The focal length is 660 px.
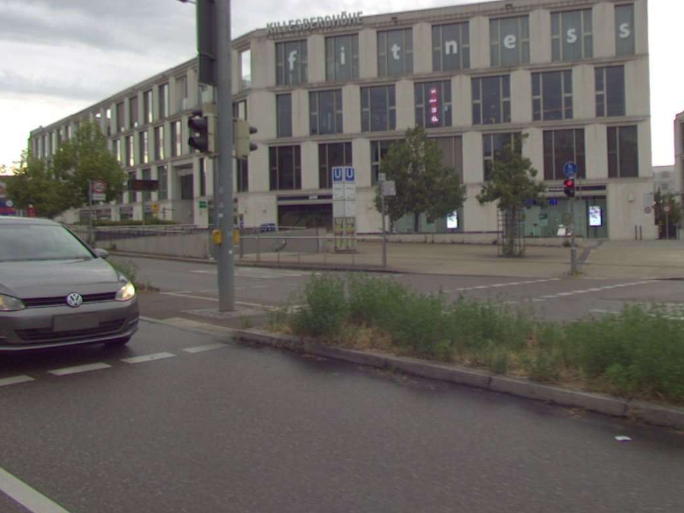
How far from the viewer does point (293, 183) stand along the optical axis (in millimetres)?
50999

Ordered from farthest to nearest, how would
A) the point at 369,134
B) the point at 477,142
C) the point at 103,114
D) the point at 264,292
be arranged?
the point at 103,114 > the point at 369,134 > the point at 477,142 > the point at 264,292

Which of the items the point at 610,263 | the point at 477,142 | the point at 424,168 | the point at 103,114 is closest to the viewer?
the point at 610,263

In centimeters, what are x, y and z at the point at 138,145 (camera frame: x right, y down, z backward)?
(-2163, -1160, -7215)

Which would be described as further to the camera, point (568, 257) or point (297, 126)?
point (297, 126)

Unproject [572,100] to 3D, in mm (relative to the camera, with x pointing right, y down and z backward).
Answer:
(19113, -12544, -52653)

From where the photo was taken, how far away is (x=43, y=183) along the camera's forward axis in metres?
36.7

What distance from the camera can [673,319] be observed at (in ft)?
30.9

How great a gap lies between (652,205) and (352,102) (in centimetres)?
2214

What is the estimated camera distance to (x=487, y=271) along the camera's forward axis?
20079 mm

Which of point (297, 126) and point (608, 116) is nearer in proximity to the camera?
point (608, 116)

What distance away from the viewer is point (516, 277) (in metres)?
18.6

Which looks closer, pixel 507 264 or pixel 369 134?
pixel 507 264

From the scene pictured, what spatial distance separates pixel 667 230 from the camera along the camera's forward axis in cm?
4069

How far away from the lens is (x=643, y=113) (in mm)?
40907

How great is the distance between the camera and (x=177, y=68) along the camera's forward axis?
63188 millimetres

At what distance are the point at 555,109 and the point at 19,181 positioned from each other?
40.1 m

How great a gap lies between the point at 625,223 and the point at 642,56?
10616 mm

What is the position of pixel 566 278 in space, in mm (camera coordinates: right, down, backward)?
(6286, 621, -18127)

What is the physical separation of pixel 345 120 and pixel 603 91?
18493 mm

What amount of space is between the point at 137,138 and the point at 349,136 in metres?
32.5

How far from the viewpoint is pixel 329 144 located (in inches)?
1953

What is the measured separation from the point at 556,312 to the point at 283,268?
13011 mm
